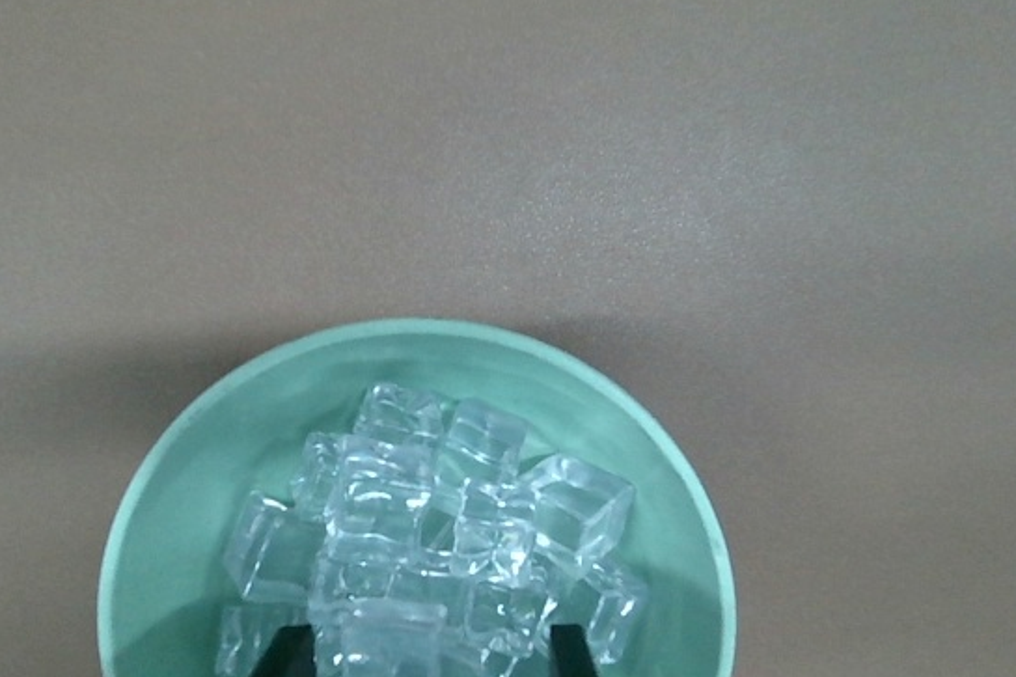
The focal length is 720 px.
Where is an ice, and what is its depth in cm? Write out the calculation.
Position in the image: (582, 502)
Endpoints: (549, 550), (592, 465)
Apparent size = sqrt((592 - 549)**2 + (550 - 465)**2) = 95 px
Actual size ~ 2.4 cm
Depth = focal length * actual size / apparent size = 720 * 2.4 / 95 = 18.2 cm
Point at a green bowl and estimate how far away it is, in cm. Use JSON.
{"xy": [235, 441], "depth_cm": 16.9}
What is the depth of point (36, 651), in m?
0.21
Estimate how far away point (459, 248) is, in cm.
19.6
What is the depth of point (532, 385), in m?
0.17
